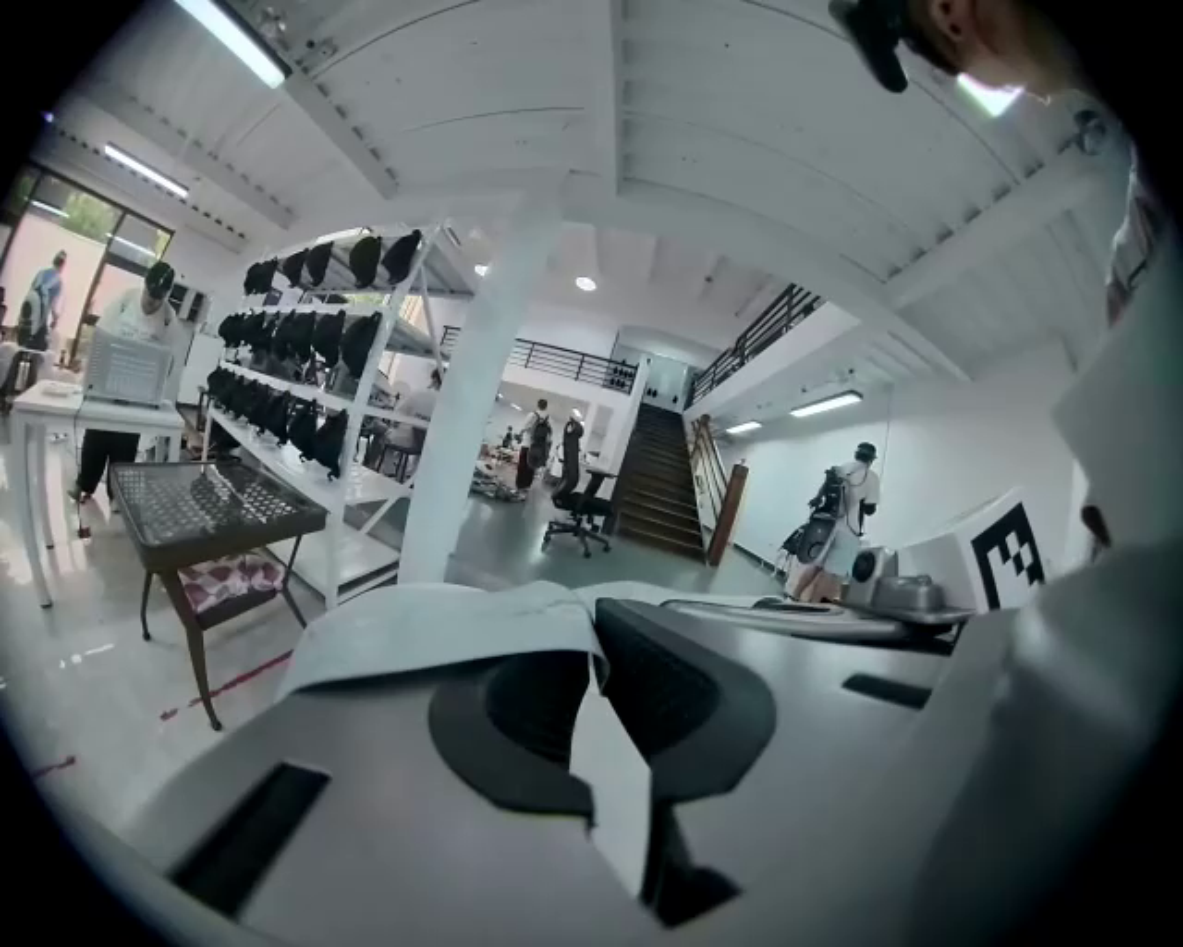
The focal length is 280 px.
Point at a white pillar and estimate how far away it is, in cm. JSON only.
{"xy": [483, 407], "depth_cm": 144.4}
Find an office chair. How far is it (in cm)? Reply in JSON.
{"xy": [583, 509], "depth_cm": 241.5}
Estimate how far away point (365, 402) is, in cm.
91.5
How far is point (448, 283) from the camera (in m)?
1.377
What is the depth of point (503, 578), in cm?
151.4
